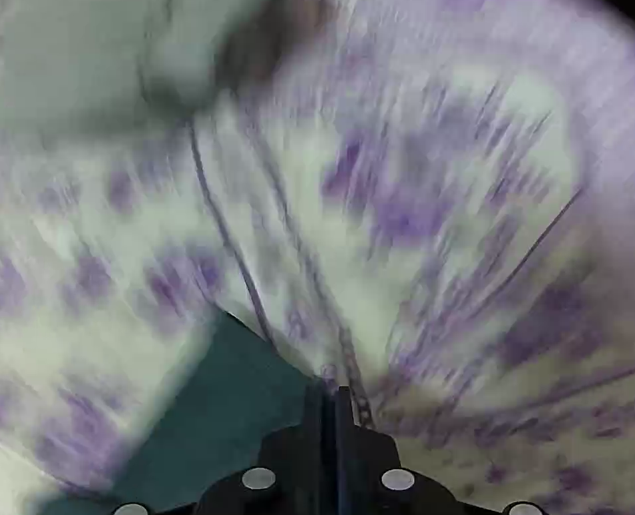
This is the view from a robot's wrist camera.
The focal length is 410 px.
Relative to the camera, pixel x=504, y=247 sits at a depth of 14.9 centimetres.
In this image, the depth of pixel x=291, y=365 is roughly 15.0 centimetres.
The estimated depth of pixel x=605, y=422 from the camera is 10.5 centimetres.
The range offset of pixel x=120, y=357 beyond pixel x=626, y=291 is 5.0 centimetres.
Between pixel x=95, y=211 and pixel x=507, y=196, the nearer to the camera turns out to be pixel x=507, y=196.
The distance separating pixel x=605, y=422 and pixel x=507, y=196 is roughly 9.8 centimetres.
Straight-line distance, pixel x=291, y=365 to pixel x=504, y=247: 9.4 centimetres.
